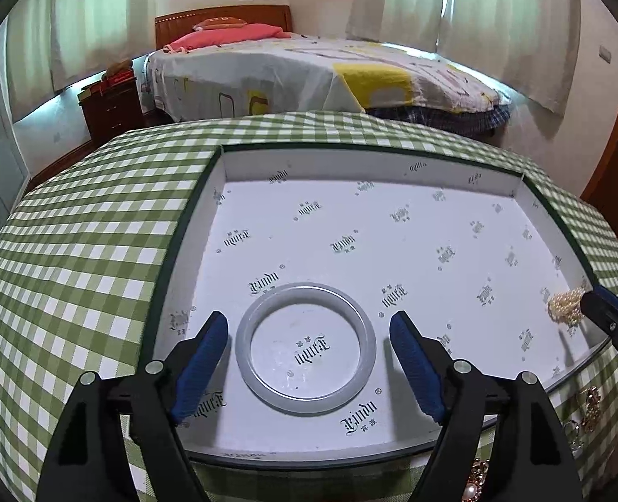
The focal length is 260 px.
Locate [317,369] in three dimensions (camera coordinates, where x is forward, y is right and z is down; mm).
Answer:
(116, 4, 58)

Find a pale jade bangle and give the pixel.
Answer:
(305, 349)

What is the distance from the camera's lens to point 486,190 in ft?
0.75

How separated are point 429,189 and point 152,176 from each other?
280mm

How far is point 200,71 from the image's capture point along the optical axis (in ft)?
2.20

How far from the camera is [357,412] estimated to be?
4.01 inches

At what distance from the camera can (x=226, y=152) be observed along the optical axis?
0.644 feet

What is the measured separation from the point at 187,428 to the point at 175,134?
327mm

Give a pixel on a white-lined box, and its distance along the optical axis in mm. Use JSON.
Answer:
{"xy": [368, 165], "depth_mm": 211}

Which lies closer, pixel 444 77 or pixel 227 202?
pixel 227 202

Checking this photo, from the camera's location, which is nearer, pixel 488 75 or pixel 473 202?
pixel 473 202

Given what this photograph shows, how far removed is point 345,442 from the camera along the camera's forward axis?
0.09 m

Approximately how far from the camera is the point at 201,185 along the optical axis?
0.525 feet

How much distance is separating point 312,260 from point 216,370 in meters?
0.09

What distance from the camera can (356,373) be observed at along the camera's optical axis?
0.11 m

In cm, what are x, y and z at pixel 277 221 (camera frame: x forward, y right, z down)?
(18.2, -2.3, -2.1)

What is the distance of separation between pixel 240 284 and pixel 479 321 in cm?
15.2

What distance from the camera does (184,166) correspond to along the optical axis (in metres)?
0.24

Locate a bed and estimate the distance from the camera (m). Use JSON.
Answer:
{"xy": [318, 78], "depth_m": 0.364}

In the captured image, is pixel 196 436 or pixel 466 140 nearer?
pixel 196 436
